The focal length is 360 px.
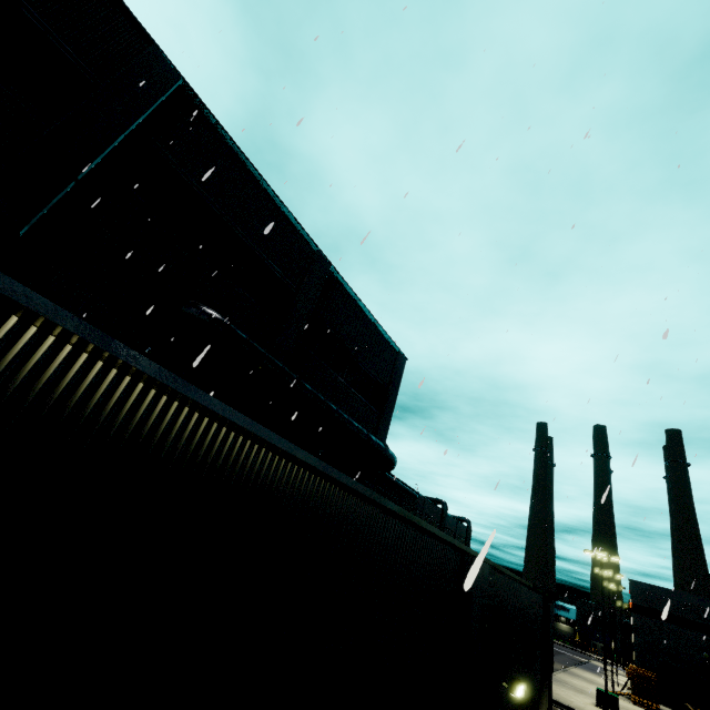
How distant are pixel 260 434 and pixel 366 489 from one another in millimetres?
1494

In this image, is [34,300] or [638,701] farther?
[638,701]

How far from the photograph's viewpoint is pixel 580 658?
205 ft

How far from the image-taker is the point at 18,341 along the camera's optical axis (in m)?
1.73

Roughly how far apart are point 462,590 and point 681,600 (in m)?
53.7

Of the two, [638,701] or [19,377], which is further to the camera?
[638,701]

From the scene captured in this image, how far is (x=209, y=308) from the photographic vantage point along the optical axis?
10352 millimetres

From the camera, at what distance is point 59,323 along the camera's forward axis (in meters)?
1.64

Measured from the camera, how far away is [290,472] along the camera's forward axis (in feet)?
10.2

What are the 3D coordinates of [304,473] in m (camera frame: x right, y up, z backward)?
(-0.46, -1.08, -3.24)

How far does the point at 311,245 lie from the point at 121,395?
14.1m

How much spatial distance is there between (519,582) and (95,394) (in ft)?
34.1

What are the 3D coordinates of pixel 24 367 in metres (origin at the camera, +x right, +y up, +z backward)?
(-1.62, -0.06, -1.75)

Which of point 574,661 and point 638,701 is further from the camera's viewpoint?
point 574,661

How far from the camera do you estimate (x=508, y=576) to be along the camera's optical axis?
7883 millimetres

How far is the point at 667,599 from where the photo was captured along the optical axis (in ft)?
132

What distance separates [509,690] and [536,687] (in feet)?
10.8

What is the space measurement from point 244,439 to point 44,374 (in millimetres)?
1307

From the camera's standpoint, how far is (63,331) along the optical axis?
1706 millimetres

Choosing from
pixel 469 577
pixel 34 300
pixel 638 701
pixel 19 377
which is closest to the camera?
pixel 469 577

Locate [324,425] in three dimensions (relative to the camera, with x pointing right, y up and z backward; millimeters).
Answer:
(-1223, -2823, -14227)

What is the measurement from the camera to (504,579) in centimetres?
809

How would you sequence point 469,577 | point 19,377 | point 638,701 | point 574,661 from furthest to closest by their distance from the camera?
1. point 574,661
2. point 638,701
3. point 19,377
4. point 469,577
